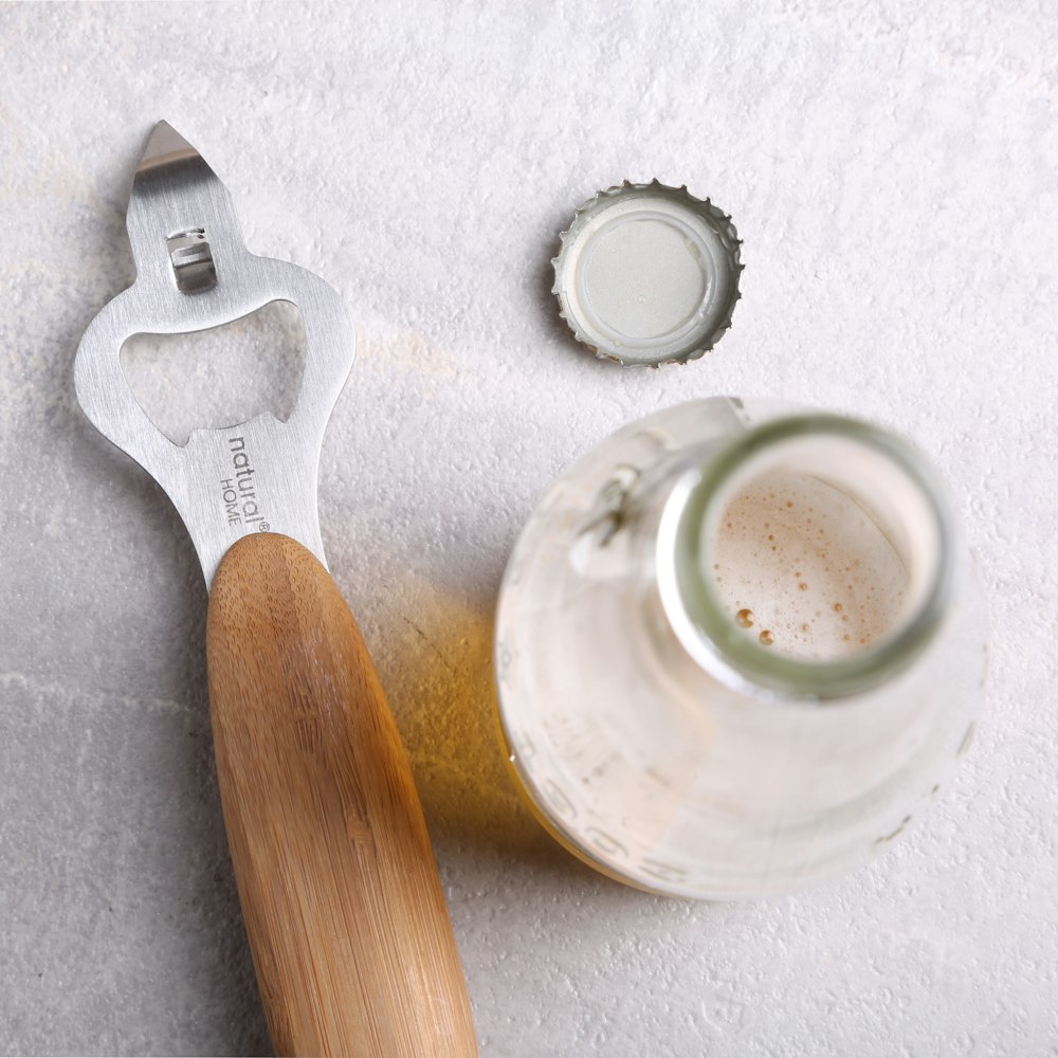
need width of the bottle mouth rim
3cm
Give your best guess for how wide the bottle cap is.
3cm
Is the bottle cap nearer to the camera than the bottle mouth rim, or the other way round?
the bottle mouth rim
